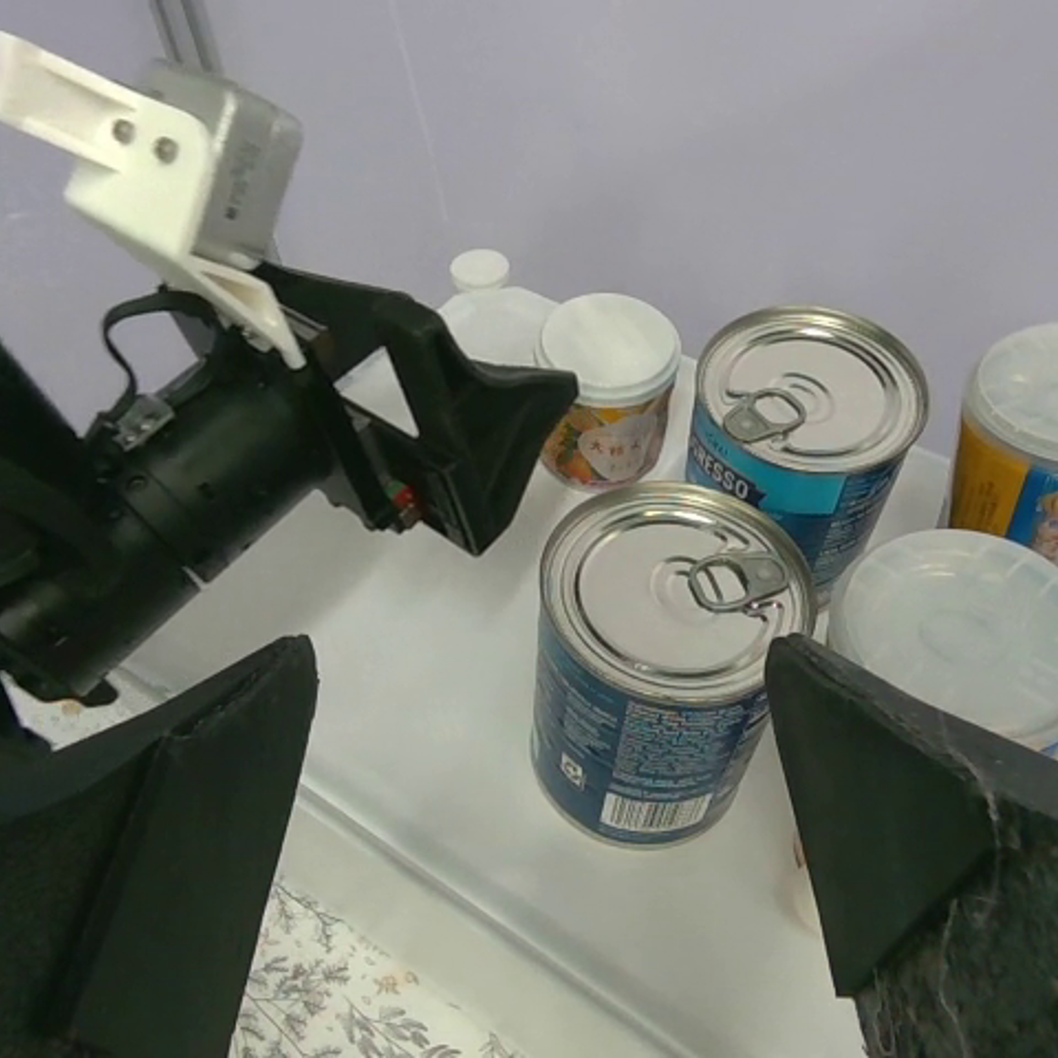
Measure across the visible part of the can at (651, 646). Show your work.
Real size ≈ 13.1 cm
Endpoints: (571, 819), (722, 496)
Apparent size = √((722 − 571)² + (819 − 496)²) = 357 px
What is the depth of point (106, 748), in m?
0.09
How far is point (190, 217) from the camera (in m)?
0.21
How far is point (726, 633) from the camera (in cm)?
26.1
